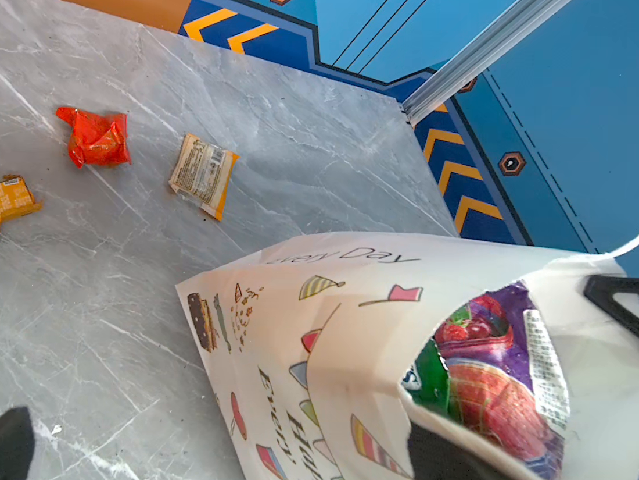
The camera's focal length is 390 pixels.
[request] Can you tell how far point <186, 441> is from the camera, in centimeters?
[reply] 36.3 cm
[request] what is distance of point <138, 393> to the camera
(in centimeters)
[reply] 34.9 cm
[request] Work out how far point <30, 123> is from the camera's viewpoint. (in centimeters)
[reply] 36.5 cm
[request] Give me the direct distance from point <138, 393> to point <98, 426>. (in centimeters)
[reply] 4.2 cm
[request] Estimate the camera's range to point <182, 13>. (in centimeters)
[reply] 56.4 cm
[request] Estimate depth: point <98, 426>. (in centimeters)
[reply] 31.7 cm
[request] Distance of point <157, 423> from the lens, in centimeters?
[reply] 35.1 cm
[request] From the camera, how far is point <455, 415>, in centimeters?
[reply] 34.1 cm
